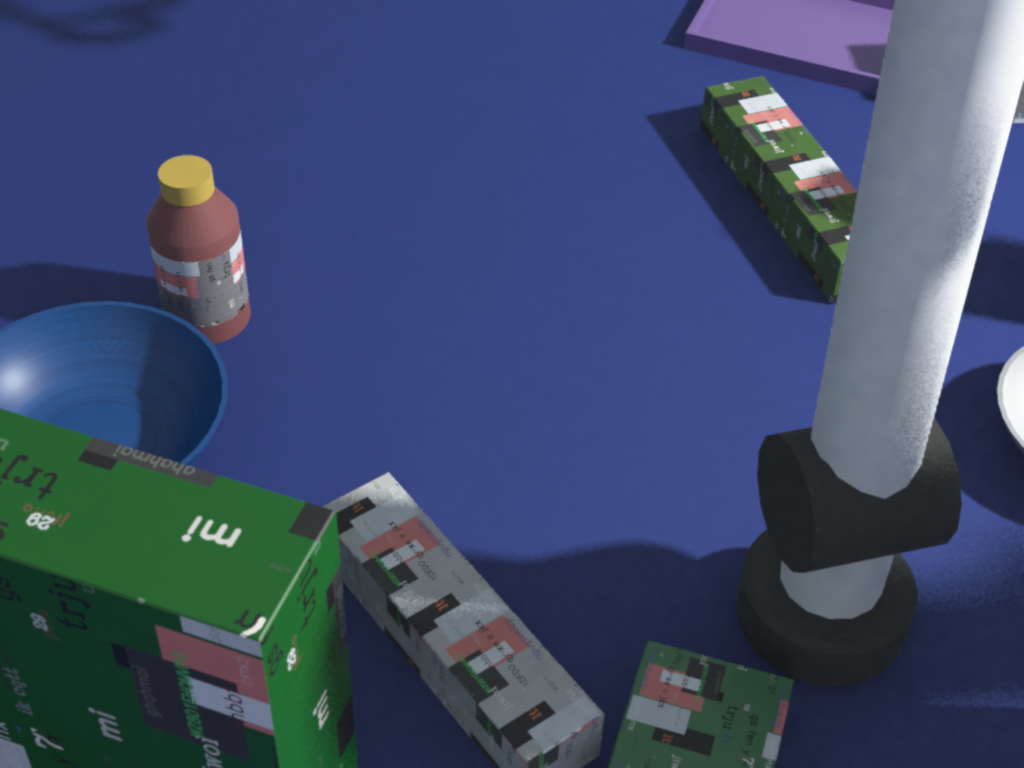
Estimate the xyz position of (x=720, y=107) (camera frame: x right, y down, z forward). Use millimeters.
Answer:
(143, -190, 1065)

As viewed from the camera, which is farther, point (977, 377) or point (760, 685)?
point (977, 377)

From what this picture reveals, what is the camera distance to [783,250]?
3.329 feet

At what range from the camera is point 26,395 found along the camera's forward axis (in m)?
0.890

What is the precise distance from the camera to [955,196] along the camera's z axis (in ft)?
1.940

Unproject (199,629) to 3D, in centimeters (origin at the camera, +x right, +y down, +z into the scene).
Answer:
(-10.8, 8.5, 53.8)

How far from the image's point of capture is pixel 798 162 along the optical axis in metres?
1.023

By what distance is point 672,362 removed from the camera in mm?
939

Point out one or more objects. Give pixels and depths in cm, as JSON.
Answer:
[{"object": "bowl", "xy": [116, 376], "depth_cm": 90.6}, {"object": "bottle", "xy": [198, 250], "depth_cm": 88.7}]

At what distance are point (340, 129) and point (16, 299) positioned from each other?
0.856ft

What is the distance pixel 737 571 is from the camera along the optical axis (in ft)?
2.721

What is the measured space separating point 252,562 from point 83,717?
0.405 ft

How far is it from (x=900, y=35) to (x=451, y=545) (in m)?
0.351

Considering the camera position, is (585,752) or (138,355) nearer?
(585,752)

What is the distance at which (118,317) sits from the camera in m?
0.903

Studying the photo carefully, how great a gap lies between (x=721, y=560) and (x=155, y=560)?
37.2 cm

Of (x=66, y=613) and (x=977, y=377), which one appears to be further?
(x=977, y=377)

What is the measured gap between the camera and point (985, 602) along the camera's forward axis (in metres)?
0.819
